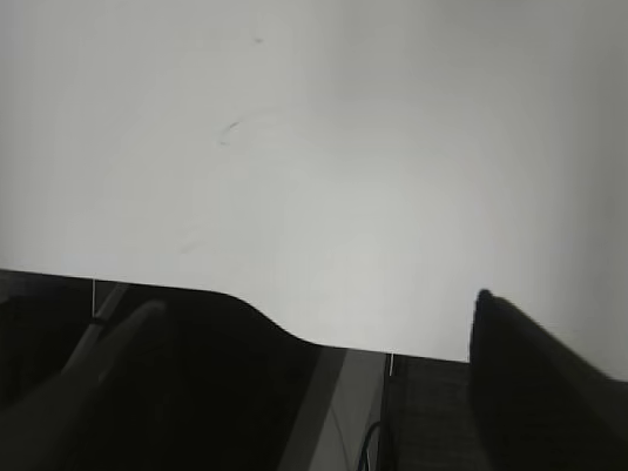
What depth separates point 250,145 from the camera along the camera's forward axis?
12.07 inches

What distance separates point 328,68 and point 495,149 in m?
0.094

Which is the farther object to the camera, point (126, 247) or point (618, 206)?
point (126, 247)

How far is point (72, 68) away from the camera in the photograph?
0.314 m

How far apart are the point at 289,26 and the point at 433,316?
17.0 cm

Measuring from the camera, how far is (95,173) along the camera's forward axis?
325 mm

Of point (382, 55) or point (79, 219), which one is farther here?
point (79, 219)

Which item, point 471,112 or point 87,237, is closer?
point 471,112

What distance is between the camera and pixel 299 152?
30.3 centimetres

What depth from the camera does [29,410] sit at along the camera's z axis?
3.08 inches

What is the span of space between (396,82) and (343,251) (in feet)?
0.304

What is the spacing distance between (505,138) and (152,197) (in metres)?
0.191

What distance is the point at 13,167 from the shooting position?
33.3cm

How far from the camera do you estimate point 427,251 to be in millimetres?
303

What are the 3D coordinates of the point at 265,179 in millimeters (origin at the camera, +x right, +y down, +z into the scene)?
(-26, -30, 309)

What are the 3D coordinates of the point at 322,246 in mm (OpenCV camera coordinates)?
(4, 6, 312)

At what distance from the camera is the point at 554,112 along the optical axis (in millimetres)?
277

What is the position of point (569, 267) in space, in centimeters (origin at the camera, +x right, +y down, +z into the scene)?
(13.0, 1.6, 29.2)

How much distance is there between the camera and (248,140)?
306 millimetres

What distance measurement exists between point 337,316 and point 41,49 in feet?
0.711

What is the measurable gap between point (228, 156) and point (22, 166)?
12.1 centimetres
